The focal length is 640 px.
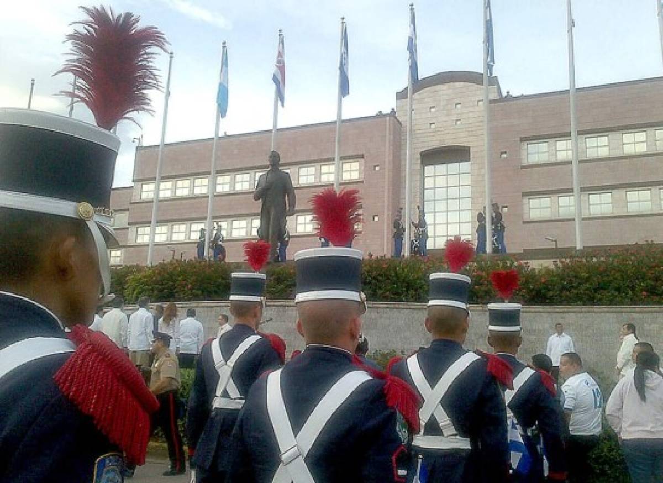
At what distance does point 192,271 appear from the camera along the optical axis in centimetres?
1783

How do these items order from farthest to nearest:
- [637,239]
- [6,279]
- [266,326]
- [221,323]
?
[637,239]
[266,326]
[221,323]
[6,279]

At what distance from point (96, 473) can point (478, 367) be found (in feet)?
9.77

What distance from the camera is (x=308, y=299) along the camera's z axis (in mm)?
2658

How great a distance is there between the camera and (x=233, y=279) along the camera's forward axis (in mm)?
5574

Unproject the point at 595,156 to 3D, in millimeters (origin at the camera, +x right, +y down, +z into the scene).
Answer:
(12755, -4127, 31016)

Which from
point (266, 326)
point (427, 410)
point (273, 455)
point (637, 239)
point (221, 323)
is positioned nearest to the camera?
point (273, 455)

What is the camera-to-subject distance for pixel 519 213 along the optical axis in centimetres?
3147

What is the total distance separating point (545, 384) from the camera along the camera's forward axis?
499cm

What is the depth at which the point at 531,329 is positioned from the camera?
48.4 ft

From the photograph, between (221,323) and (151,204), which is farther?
(151,204)

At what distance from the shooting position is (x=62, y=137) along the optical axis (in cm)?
160

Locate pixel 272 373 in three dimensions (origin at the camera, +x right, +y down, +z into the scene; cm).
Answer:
(-25, 56, 271)

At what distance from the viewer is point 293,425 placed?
2.41 meters

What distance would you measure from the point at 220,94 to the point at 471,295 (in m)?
14.7

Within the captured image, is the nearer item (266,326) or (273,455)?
(273,455)

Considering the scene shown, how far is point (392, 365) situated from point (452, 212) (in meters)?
30.8

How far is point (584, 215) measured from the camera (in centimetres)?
3042

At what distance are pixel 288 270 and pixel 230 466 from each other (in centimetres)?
1375

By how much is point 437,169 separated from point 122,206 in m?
23.2

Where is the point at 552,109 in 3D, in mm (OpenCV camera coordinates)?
(11016, -6588, 31938)

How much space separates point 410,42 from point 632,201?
532 inches

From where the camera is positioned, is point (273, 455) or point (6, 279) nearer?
point (6, 279)
